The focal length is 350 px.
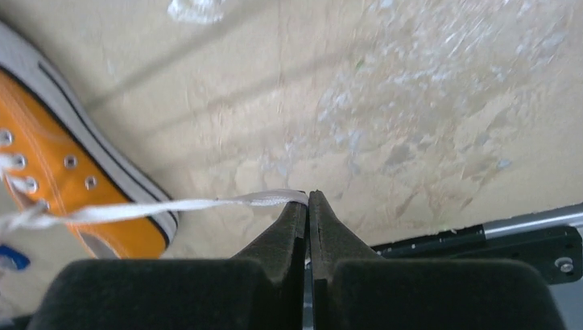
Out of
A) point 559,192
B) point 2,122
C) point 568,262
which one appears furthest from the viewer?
point 568,262

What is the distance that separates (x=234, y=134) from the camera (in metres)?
0.26

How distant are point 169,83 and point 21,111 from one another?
0.09 meters

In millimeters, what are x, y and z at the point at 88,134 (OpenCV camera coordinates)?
(-150, -23, 267)

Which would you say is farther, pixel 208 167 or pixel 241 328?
pixel 208 167

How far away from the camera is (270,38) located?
0.698ft

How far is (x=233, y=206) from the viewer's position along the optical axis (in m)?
0.32

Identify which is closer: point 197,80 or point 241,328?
point 241,328

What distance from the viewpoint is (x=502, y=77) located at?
20.5cm

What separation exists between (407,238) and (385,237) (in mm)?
20

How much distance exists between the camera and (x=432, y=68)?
20.8 centimetres

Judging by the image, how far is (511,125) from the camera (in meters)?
0.22

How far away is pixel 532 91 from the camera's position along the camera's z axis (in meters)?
0.21

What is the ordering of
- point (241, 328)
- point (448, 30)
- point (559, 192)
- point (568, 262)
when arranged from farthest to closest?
point (568, 262) > point (559, 192) > point (448, 30) > point (241, 328)

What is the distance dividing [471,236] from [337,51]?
0.20 m

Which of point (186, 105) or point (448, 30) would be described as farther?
point (186, 105)

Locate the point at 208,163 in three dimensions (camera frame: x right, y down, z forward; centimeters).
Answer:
(-6.6, -0.1, 28.7)

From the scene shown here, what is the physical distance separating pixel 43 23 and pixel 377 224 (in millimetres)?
285

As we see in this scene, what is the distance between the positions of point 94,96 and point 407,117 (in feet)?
0.74

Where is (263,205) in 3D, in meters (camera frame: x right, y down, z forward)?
(-0.024, 0.035, 0.308)

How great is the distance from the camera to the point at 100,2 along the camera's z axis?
0.705 ft

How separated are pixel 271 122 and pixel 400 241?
16.4 cm

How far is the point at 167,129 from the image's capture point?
0.886 ft
